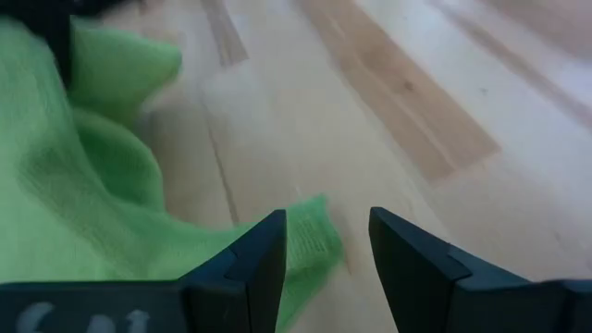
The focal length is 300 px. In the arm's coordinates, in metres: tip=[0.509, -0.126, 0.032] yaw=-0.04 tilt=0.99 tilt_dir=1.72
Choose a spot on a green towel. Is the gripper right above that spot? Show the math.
Green towel: pixel (91, 230)
Spot straight below the gripper: (339, 247)
Gap right in the picture ≈ -0.092 m
Gap up in the picture ≈ 0.001 m
Picture right, in the arm's axes = (cos(yaw), sin(yaw)) = (cos(-0.04), sin(-0.04)) = (0.999, -0.040)
Picture up, in the arm's axes = (-sin(yaw), cos(yaw)) = (0.040, 0.999)
Move = gap right × picture right + gap up × picture up = -0.092 × (0.999, -0.040) + 0.001 × (0.040, 0.999) = (-0.092, 0.005) m
New position = tip + move = (0.509, -0.126) + (-0.092, 0.005) = (0.417, -0.121) m
Distance to move = √((-0.092)² + 0.005²) = 0.092 m
Lined up (within 0.02 m)? 0.092 ≥ 0.02, so no
